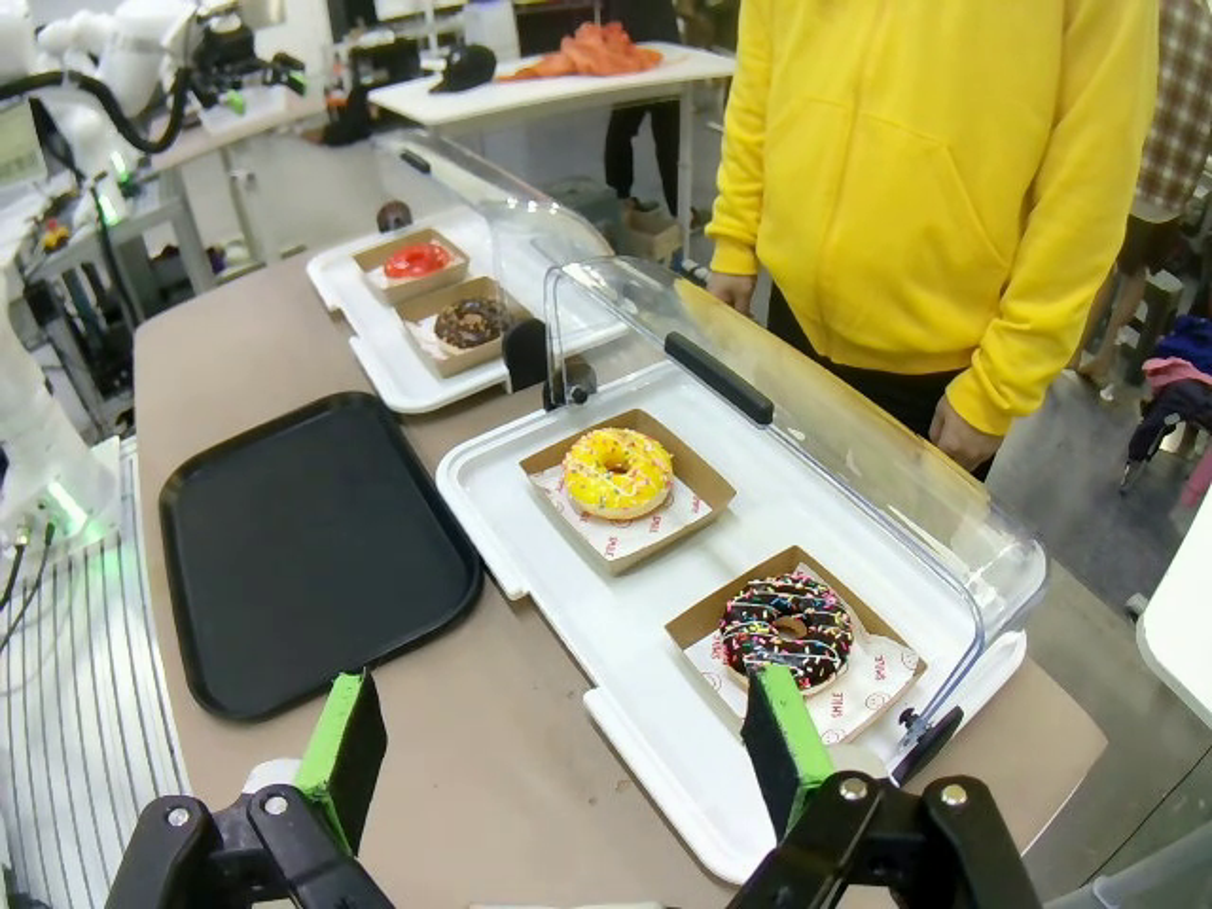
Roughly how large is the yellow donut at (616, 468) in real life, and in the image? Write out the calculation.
True span ≈ 9.0 cm
Edge pixels: (565, 474), (673, 474)
Apparent span = 673 - 565 = 108 px
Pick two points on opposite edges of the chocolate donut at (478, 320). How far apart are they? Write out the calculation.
True span ≈ 8.5 cm
Edge pixels: (438, 336), (504, 308)
Apparent span = √((504 - 438)² + (336 - 308)²) = 72 px
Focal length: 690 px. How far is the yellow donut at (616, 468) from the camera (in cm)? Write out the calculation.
Distance from the camera = focal length × true span / apparent span = 690 × 9.0 / 108 = 57.5 cm
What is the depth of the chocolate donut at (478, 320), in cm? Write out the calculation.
Distance from the camera = focal length × true span / apparent span = 690 × 8.5 / 72 = 81.5 cm
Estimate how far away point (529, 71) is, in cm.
178.4
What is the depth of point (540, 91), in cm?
166.9
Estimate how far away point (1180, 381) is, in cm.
151.8
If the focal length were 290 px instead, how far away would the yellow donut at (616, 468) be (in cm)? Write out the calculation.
Distance from the camera = focal length × true span / apparent span = 290 × 9.0 / 108 = 24.2 cm
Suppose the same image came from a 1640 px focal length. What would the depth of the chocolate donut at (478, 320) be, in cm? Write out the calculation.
Distance from the camera = focal length × true span / apparent span = 1640 × 8.5 / 72 = 193.6 cm
